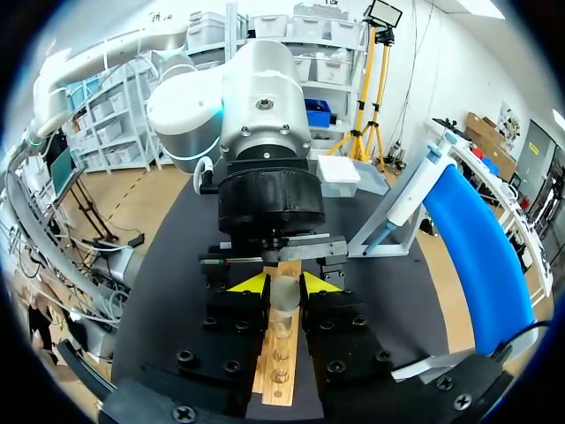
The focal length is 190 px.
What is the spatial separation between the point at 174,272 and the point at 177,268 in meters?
0.011

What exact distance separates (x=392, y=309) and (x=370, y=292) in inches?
2.43

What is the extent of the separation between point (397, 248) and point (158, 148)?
268.6 cm

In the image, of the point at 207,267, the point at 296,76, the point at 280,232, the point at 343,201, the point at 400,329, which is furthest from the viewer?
the point at 343,201

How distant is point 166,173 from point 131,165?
81.6cm

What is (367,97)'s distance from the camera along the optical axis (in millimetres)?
1765

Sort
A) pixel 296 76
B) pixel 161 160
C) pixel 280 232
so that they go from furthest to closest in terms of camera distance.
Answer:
1. pixel 161 160
2. pixel 296 76
3. pixel 280 232

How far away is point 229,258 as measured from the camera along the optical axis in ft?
0.509

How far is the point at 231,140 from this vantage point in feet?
0.518

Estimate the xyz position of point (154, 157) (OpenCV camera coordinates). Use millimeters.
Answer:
(-1721, -637, 1943)

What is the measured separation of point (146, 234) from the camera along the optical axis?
129.8cm

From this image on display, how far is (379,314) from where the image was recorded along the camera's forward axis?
27.6 centimetres

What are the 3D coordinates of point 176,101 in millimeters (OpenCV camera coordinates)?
(-127, -121, 162)

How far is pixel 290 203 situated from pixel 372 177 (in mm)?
547

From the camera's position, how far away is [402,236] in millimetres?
414

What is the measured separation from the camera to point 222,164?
64.3 centimetres

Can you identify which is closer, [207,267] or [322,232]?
[207,267]

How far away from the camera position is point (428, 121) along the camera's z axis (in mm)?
1610

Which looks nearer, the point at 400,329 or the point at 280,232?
the point at 280,232

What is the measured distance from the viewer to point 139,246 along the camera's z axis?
120.5 centimetres

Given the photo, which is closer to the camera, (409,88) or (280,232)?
(280,232)

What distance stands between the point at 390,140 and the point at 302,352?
261.0 centimetres

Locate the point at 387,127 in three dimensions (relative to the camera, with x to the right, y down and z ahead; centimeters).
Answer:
(132.0, -102.8, 202.7)
